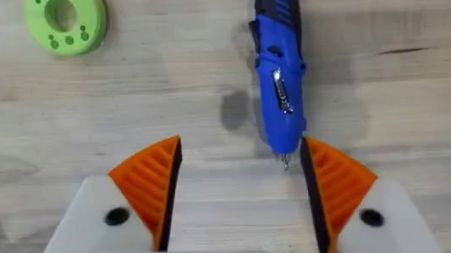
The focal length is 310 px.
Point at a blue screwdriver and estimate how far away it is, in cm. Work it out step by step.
Pixel: (275, 26)
Endpoints: (259, 79), (303, 75)
Size in the image = sqrt((303 - 259)**2 + (79 - 75)**2) = 44 px
Real size ~ 4.8 cm
Distance from the camera = focal length * real size / size in the image = 310 * 4.8 / 44 = 33.8 cm
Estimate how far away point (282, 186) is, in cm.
40.2
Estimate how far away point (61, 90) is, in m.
0.39
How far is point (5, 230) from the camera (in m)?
0.44
